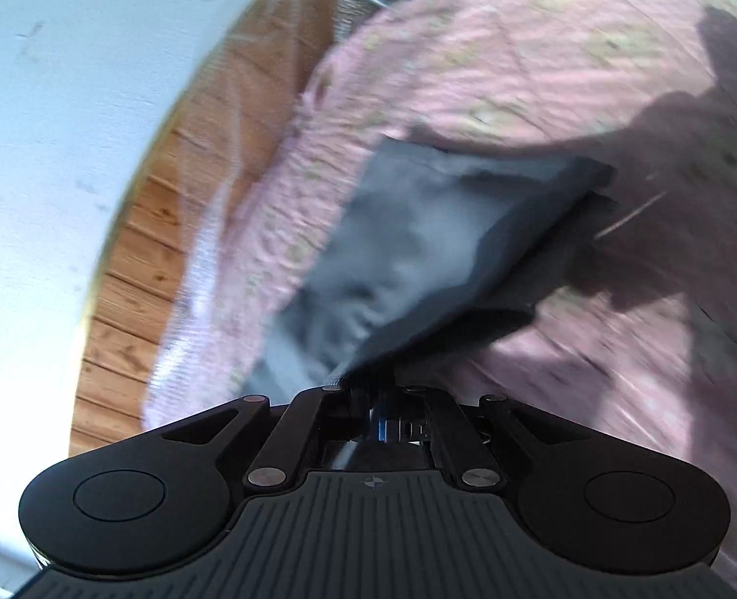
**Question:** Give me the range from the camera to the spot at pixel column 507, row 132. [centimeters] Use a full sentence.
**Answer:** From where the picture was taken, the spot at pixel column 507, row 132 is about 20.9 cm away.

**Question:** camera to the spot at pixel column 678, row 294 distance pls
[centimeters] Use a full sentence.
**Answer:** The spot at pixel column 678, row 294 appears at a camera distance of 10.7 cm.

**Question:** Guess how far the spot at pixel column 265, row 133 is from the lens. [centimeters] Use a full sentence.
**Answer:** The camera is separated from the spot at pixel column 265, row 133 by 55.6 cm.

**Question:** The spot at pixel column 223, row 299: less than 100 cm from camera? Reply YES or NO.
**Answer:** YES.

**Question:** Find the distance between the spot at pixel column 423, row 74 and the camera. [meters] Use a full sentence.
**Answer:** From the viewpoint of this photo, the spot at pixel column 423, row 74 is 0.321 m away.

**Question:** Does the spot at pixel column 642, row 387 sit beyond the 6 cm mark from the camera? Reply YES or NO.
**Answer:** YES.

